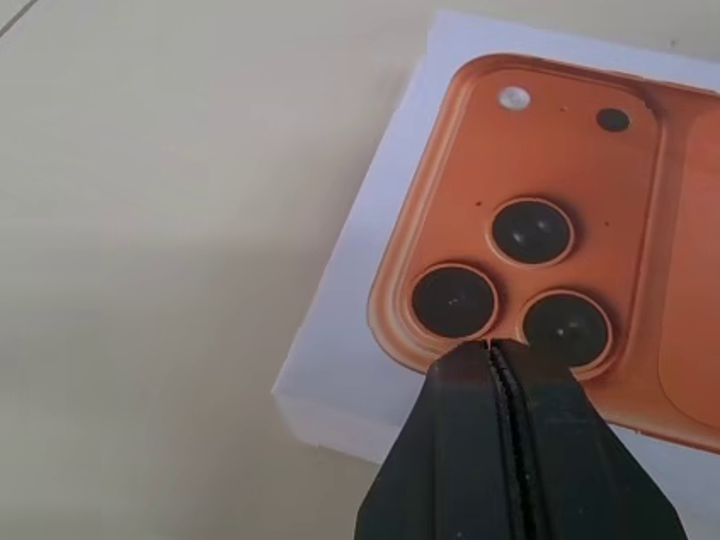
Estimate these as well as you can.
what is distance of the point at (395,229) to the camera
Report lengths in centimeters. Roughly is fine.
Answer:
Roughly 12 centimeters.
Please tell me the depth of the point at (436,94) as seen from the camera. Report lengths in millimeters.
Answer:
Roughly 141 millimeters.
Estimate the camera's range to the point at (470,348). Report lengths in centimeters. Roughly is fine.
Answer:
Roughly 9 centimeters.
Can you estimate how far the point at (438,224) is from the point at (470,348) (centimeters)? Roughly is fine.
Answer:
Roughly 4 centimeters.
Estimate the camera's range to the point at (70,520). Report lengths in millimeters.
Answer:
Roughly 131 millimeters.
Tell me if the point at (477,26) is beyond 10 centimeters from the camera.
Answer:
Yes.
